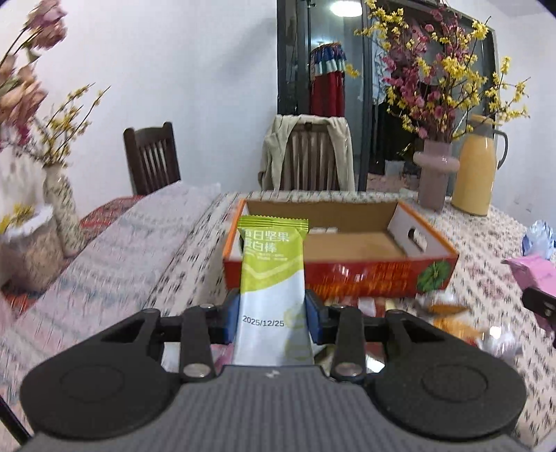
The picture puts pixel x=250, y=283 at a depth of 14.9 cm.
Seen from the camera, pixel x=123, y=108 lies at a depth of 77.0 cm.
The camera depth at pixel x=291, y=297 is 14.4 cm.
